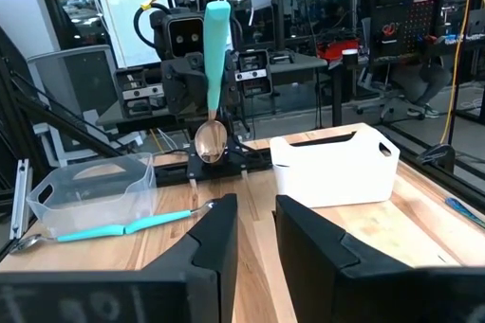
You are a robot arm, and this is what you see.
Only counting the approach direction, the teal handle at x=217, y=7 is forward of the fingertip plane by 16.7cm.
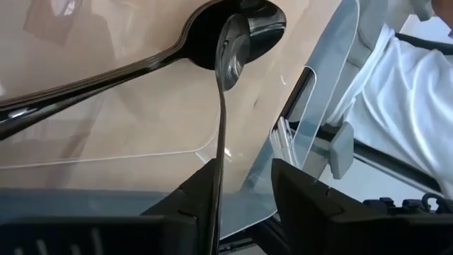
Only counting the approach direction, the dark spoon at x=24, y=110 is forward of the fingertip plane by 0.7cm.
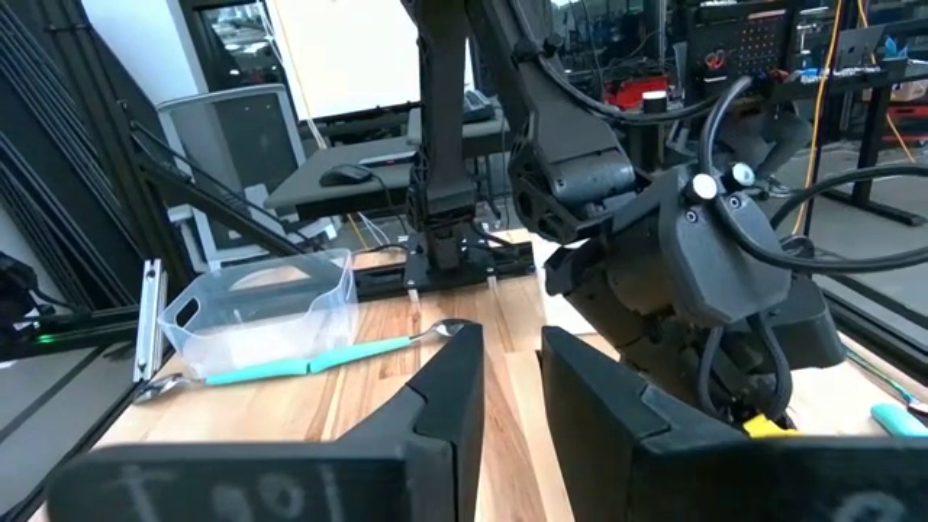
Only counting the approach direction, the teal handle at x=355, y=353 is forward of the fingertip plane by 35.1cm.
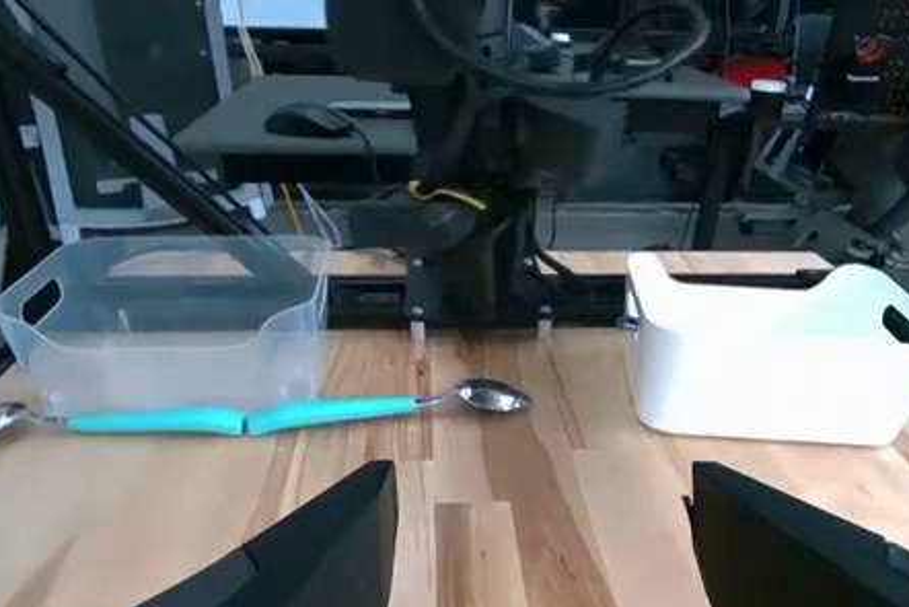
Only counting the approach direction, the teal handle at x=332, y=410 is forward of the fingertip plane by 30.9cm.
